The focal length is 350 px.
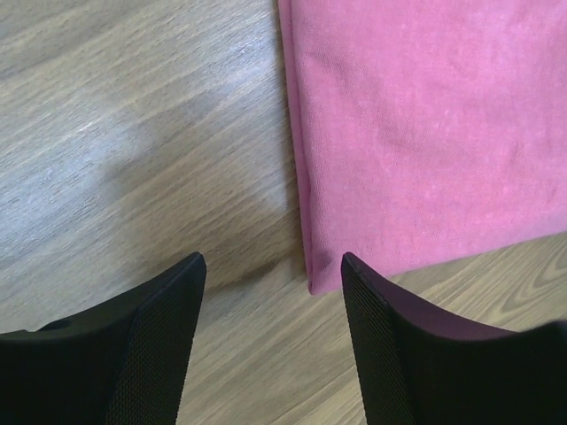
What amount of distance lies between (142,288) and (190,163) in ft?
0.210

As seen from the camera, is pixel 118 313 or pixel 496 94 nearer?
pixel 118 313

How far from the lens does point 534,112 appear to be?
176 mm

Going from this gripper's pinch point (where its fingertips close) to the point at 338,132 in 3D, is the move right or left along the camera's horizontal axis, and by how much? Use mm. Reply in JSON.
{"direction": "right", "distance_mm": 29}

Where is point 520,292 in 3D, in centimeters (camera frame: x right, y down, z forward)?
(16.0, 5.2, 23.4)

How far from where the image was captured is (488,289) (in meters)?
0.223

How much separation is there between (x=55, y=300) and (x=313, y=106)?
0.136m

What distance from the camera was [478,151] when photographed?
0.170 m

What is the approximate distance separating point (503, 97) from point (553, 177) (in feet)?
0.176

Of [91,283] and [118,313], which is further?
[91,283]

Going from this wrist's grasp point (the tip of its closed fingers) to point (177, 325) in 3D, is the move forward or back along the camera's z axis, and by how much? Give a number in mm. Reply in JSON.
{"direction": "back", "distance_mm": 36}

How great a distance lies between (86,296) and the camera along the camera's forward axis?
14.8cm

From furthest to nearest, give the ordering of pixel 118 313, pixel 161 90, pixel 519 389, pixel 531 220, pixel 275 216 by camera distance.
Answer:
pixel 531 220, pixel 275 216, pixel 161 90, pixel 118 313, pixel 519 389

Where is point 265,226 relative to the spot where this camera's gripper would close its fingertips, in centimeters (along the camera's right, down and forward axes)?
(-0.3, -1.4, 1.7)

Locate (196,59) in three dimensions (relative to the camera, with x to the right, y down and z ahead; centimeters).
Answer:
(-3.6, -6.4, 14.0)

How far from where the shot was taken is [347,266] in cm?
13.7

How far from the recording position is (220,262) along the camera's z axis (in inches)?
6.43

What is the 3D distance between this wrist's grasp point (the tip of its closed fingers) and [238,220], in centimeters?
2.6

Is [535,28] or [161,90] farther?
[535,28]

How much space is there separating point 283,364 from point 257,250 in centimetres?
6.8

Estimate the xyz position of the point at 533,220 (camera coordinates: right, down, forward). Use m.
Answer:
(0.135, 0.002, 0.187)

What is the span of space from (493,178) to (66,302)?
210 mm

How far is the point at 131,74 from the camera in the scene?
0.440ft

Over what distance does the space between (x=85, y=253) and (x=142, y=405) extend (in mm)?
82

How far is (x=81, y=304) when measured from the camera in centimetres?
14.9

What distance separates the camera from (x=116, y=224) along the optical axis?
0.477 feet

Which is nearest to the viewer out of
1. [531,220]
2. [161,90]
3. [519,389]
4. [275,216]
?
[519,389]
